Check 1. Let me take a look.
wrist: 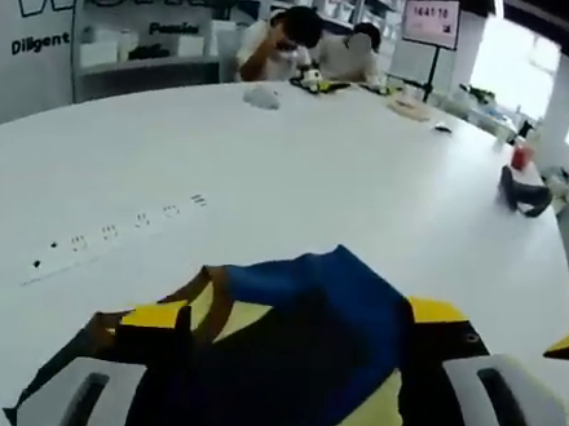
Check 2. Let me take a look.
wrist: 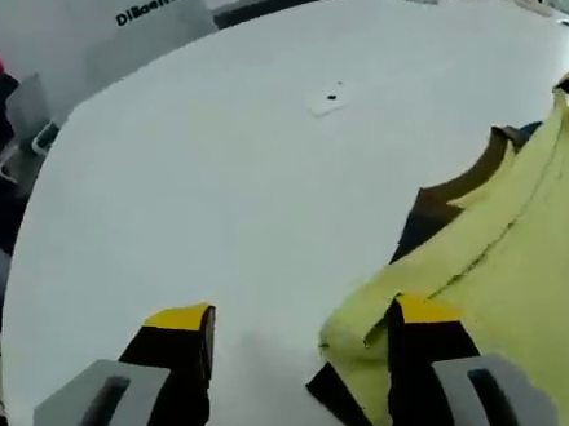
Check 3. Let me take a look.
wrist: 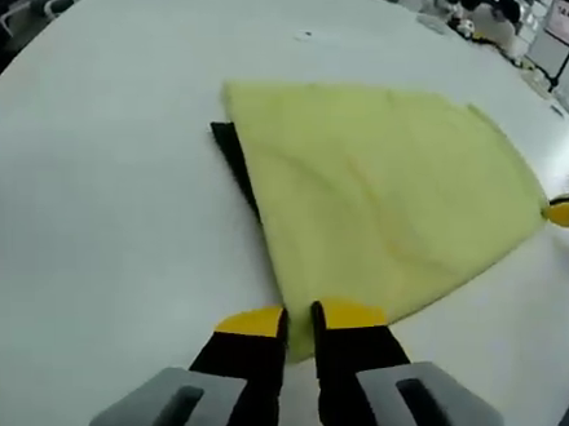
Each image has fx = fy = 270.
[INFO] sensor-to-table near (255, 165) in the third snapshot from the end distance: 45 centimetres
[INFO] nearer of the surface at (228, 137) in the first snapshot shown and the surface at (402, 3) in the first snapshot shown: The surface at (228, 137) in the first snapshot shown
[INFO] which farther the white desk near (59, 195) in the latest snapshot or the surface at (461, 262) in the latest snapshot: The surface at (461, 262) in the latest snapshot
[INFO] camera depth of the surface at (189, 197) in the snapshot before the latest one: 23 centimetres
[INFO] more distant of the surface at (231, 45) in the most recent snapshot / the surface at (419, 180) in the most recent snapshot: The surface at (231, 45) in the most recent snapshot
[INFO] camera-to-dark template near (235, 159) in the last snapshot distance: 18 centimetres
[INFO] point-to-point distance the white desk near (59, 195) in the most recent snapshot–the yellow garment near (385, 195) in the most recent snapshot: 23 centimetres
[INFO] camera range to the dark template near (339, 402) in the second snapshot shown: 11 centimetres
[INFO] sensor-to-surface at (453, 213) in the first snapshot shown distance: 43 centimetres
